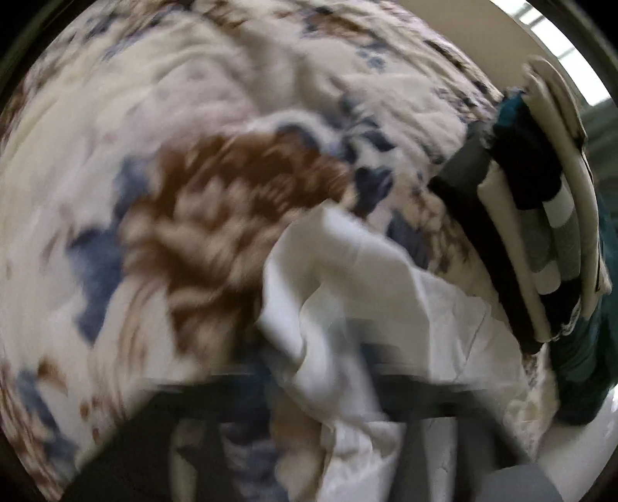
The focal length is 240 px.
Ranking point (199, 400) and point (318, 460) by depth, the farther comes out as point (318, 460).
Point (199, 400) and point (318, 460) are 3.0 inches apart.
